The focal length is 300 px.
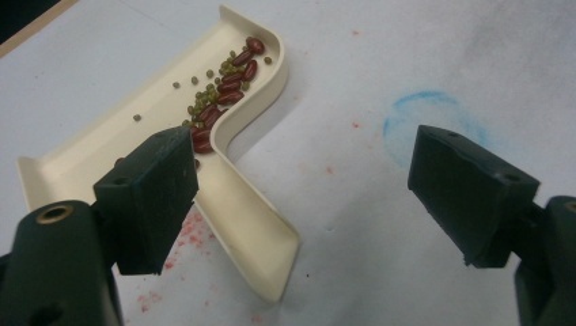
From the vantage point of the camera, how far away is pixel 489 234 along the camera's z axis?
7.0 cm

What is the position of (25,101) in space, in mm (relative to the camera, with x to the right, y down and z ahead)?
(-230, -54, 256)

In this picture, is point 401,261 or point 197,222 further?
point 197,222

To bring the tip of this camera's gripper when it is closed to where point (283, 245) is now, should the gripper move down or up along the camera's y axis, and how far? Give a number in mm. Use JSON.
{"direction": "down", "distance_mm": 42}

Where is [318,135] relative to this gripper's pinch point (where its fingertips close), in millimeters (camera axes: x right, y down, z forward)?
(12, -11, 52)

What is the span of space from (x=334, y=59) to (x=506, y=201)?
5.51 inches

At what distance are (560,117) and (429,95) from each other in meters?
0.06

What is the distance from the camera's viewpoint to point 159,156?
0.08 m

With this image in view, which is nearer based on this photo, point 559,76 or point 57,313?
point 57,313

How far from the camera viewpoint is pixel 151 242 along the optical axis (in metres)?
0.07

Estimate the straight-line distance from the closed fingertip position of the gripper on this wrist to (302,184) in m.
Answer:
0.04

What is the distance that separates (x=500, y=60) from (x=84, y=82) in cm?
29.8

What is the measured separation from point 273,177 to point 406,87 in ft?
0.28

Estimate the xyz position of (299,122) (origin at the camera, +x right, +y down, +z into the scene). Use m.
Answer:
(0.006, -0.023, 0.167)

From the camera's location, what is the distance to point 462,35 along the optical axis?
0.17 metres

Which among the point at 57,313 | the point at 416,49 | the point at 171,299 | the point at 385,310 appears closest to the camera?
the point at 57,313

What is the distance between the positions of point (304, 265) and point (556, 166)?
11.3cm

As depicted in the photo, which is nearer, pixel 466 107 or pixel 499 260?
pixel 499 260

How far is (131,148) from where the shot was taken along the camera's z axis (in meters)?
0.19

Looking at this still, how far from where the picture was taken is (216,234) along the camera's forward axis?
13.0 cm

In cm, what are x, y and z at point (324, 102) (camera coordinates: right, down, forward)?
(2.1, -3.5, 16.9)

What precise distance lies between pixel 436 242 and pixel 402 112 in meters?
0.07

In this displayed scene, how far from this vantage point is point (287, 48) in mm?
200

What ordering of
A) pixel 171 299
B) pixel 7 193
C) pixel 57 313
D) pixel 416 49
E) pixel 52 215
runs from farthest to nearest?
pixel 7 193, pixel 416 49, pixel 171 299, pixel 52 215, pixel 57 313

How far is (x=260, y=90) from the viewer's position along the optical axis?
0.532ft

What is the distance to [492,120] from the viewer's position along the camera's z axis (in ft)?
0.45

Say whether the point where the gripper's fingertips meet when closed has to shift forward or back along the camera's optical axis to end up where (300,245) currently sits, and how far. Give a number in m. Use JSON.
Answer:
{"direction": "forward", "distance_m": 0.026}
